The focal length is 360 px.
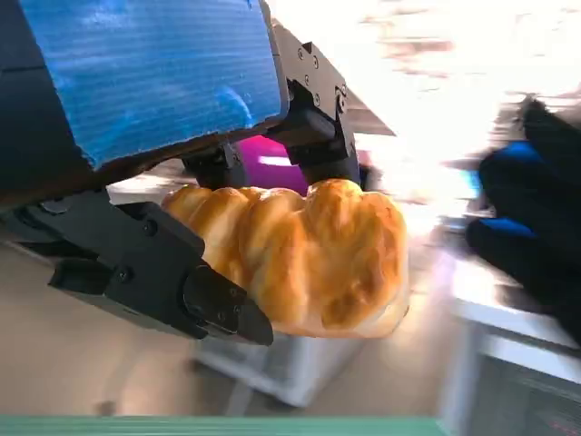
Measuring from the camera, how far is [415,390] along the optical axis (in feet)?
4.973

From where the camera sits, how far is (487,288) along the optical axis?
1020mm

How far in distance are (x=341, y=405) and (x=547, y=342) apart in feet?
2.685

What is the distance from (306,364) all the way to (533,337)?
2.478 feet

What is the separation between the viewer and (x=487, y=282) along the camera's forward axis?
3.540ft

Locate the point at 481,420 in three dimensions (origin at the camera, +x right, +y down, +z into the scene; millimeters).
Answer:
(578, 601, 1060)

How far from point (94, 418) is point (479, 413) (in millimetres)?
1094

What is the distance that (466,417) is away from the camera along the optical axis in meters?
1.066

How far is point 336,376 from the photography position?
158.6cm

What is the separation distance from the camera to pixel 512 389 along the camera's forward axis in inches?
41.03

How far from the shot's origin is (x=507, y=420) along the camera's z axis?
1.044m

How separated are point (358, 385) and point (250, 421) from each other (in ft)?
4.065

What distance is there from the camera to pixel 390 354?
1776 mm

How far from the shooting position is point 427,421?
1.580ft

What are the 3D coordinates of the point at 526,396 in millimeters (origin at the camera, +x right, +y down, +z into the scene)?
(694, 516, 1033)

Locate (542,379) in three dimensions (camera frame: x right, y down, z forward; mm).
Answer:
(733, 460, 1021)
